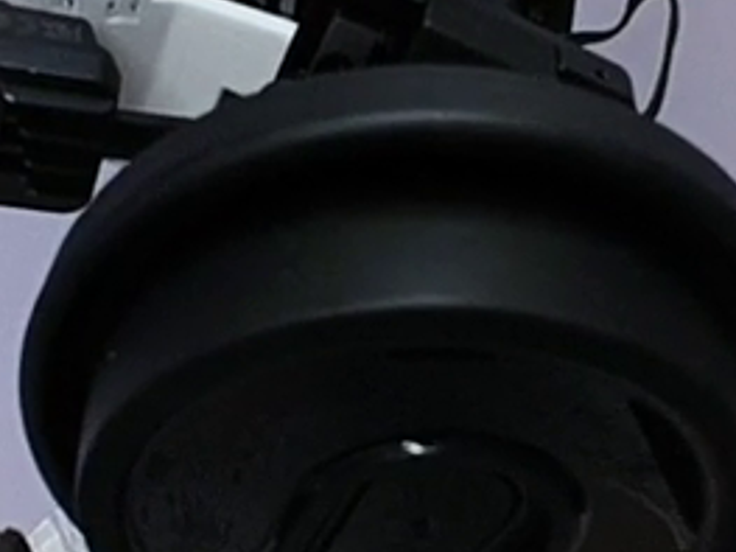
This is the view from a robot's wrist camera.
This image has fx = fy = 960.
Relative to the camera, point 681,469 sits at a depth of 3.5 inches.
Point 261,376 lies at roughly 3.2 inches from the camera.
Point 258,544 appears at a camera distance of 3.8 inches.
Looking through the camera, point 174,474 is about 3.5 inches away.
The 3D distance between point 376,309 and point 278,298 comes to 0.3 inches.
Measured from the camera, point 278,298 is 3.1 inches away.
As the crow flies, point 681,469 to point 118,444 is 2.1 inches.
